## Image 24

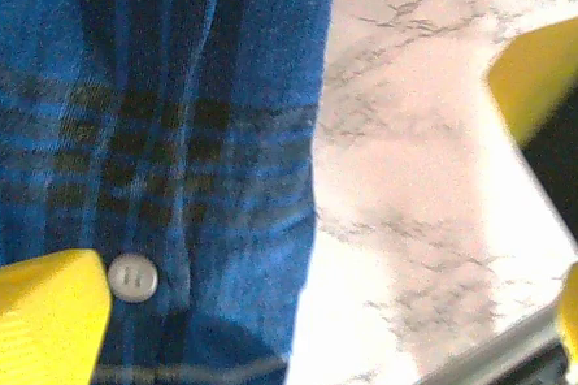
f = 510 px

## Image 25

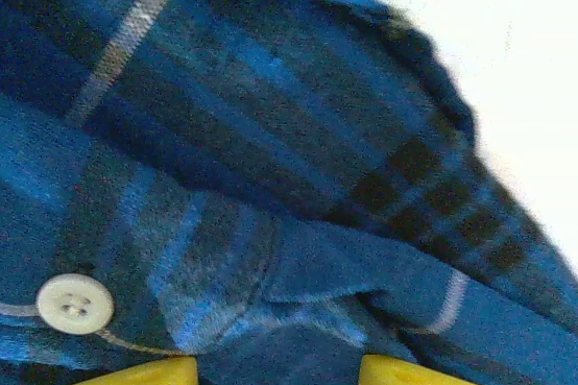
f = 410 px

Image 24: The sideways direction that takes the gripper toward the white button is left.
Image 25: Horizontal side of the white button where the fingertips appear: right
